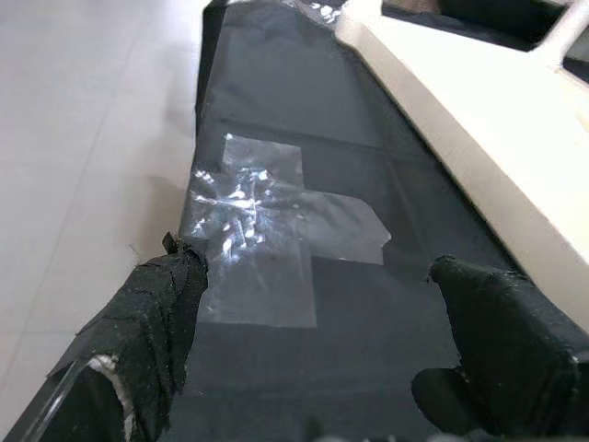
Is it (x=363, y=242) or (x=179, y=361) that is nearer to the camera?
(x=179, y=361)

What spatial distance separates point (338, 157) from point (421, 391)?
22.3 centimetres

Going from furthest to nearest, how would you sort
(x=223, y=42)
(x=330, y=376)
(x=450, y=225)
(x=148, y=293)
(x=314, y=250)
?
(x=223, y=42) → (x=450, y=225) → (x=314, y=250) → (x=330, y=376) → (x=148, y=293)

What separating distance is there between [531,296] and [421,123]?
0.302m

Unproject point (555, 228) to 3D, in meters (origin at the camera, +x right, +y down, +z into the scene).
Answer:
(0.162, 0.004, 0.240)

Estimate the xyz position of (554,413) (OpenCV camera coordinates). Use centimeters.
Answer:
(4.2, 3.2, 6.3)

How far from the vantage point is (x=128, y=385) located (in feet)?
0.204

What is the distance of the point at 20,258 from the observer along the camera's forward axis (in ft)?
2.886

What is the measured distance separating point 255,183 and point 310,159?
0.056 m

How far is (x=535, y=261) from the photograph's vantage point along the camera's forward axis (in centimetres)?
25.0

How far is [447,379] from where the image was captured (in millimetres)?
89

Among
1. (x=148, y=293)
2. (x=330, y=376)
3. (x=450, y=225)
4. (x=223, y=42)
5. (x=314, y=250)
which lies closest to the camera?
(x=148, y=293)

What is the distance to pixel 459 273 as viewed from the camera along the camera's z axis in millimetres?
93

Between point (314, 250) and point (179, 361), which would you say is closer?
point (179, 361)

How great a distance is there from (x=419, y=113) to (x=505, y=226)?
0.452 ft

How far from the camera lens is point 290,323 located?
0.596 ft

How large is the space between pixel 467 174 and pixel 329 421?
225 millimetres

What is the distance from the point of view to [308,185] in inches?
10.27

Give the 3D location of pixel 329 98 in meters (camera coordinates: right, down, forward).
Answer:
(0.029, -0.119, 0.365)

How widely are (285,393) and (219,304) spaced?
0.051 metres

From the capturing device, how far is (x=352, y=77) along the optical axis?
0.413 meters

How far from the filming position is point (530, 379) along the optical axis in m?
0.068

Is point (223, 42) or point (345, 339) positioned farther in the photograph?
point (223, 42)
